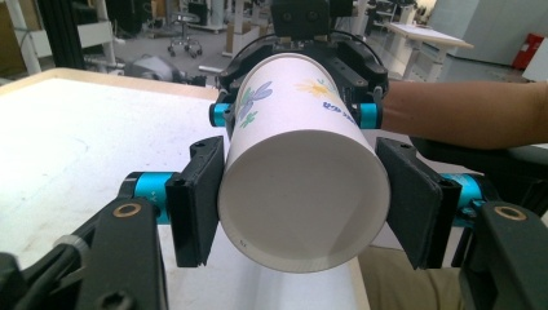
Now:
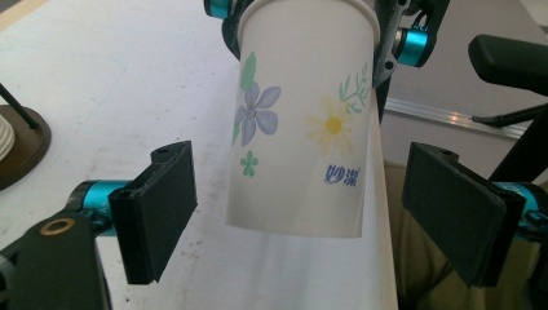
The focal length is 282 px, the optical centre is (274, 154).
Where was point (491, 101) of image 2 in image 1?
hidden
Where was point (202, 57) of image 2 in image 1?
[170, 139]
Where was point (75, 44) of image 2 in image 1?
[38, 125]
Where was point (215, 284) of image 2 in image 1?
out of view
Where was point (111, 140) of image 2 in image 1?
[58, 215]
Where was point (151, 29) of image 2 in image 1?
[121, 115]
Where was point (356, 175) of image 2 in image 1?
moved
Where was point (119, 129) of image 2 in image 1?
[70, 205]
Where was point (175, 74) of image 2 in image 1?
[140, 153]
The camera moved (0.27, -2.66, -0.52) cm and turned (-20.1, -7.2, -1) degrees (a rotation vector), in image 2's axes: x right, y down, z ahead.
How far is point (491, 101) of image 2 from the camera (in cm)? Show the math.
In image 1: hidden, so can't triangulate
Estimated depth ≈ 126.3 cm
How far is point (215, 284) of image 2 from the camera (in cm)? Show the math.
In image 1: out of view, so can't triangulate
Estimated depth ≈ 20.4 cm
